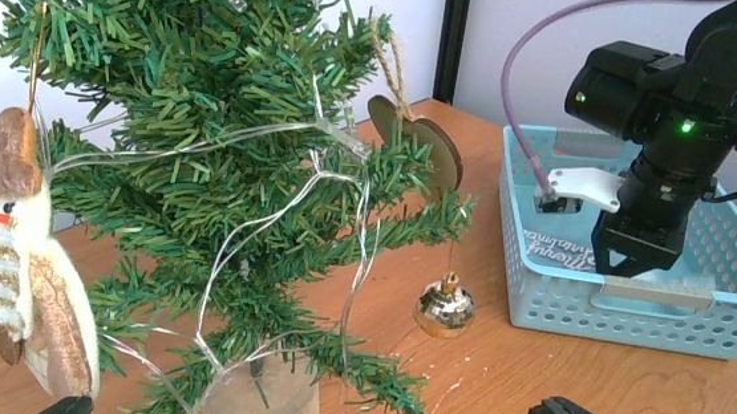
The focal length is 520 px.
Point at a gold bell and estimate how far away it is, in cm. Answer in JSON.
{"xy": [444, 307], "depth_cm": 32.3}
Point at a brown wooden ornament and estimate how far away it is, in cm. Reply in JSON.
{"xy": [421, 141], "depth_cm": 26.3}
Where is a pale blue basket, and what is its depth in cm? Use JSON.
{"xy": [566, 299], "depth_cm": 45.1}
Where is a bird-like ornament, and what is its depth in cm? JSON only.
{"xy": [27, 287], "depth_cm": 18.9}
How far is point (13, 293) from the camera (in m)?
0.208
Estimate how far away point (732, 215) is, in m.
0.498
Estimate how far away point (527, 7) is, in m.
0.814
